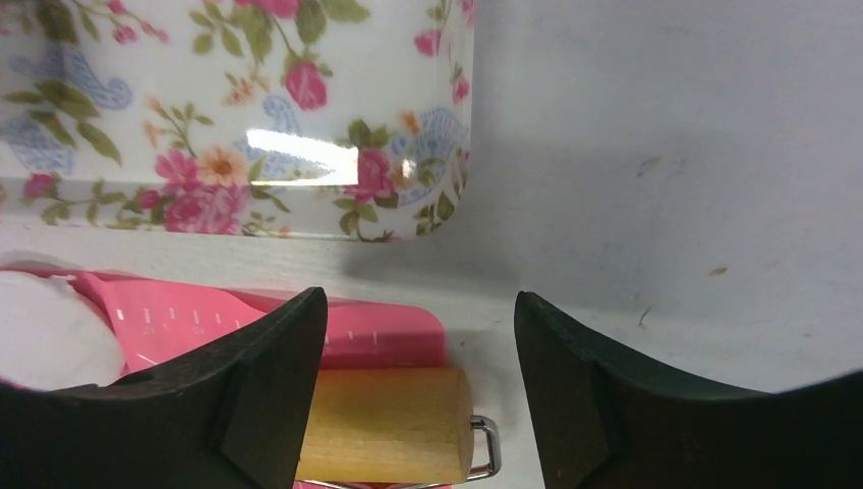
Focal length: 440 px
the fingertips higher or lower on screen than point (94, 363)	higher
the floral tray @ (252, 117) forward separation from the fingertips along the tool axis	3.3 centimeters
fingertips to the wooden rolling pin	4.6 centimeters
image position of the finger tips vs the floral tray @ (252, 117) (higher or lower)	lower
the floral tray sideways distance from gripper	left by 5.0 centimeters
